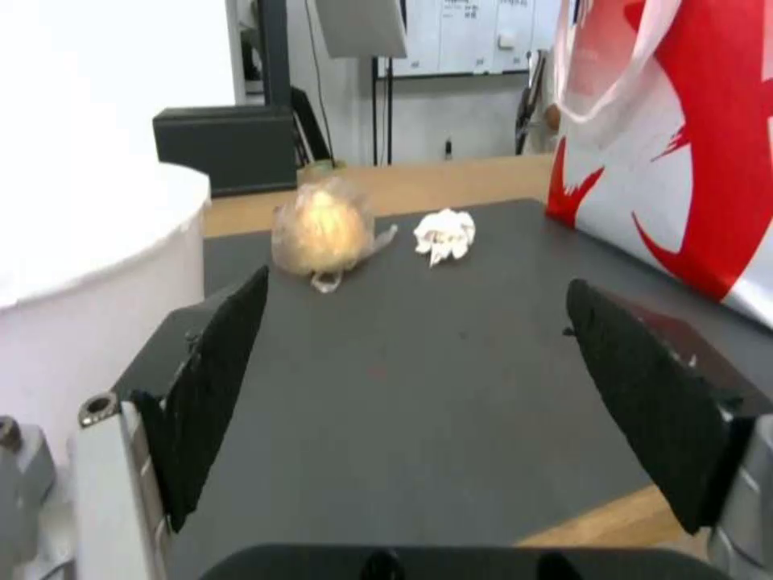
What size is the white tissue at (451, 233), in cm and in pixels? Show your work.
True span ≈ 6.2 cm
Opposite edges: (417, 243), (474, 227)
Span in the image = √((474 − 417)² + (243 − 227)²) = 59 px
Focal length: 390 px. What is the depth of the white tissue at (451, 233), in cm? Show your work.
Depth = focal length × true span ÷ span in the image = 390 × 6.2 ÷ 59 = 41.0 cm
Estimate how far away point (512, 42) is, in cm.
305.7
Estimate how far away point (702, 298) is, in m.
0.347
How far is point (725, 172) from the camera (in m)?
0.301
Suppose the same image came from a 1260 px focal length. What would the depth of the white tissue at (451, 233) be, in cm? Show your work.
Depth = focal length × true span ÷ span in the image = 1260 × 6.2 ÷ 59 = 132.4 cm
